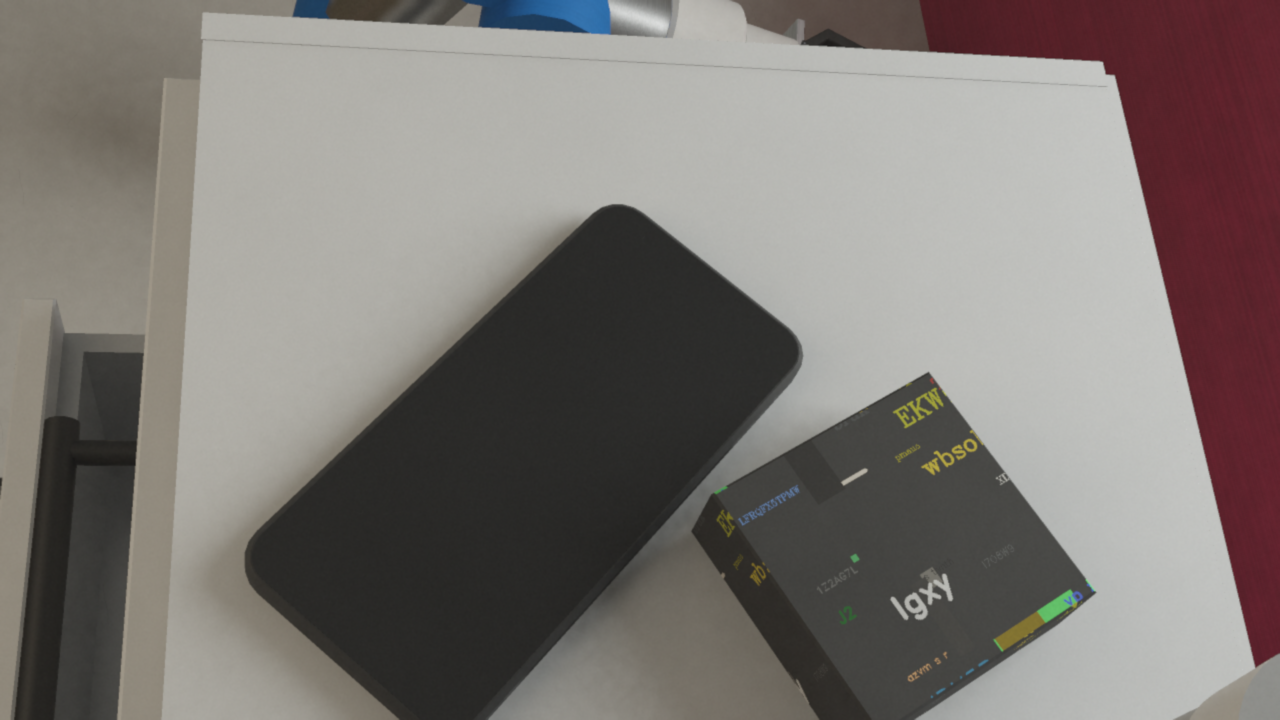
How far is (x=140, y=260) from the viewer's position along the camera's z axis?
4.183ft

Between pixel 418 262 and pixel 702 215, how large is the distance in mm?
88

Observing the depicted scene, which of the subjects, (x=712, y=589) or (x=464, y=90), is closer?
(x=712, y=589)

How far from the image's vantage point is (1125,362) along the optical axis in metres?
0.518

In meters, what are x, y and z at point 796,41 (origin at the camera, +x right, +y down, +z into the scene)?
(0.103, -0.210, 1.119)

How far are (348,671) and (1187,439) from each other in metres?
0.256

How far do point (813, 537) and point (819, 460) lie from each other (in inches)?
0.88

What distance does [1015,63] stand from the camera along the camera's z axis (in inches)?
22.21

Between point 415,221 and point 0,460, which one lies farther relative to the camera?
point 0,460

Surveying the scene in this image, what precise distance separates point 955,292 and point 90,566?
372mm

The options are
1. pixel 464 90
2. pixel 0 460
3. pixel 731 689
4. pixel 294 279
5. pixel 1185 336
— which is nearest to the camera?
pixel 731 689

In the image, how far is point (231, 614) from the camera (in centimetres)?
43.4

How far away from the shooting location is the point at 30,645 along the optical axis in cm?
49.2

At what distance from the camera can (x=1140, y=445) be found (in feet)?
1.656

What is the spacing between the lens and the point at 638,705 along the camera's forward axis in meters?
0.442

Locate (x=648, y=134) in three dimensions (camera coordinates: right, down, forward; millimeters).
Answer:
(3, -70, 526)

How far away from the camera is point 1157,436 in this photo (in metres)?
0.507

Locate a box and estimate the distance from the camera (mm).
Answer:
(889,559), 442 mm
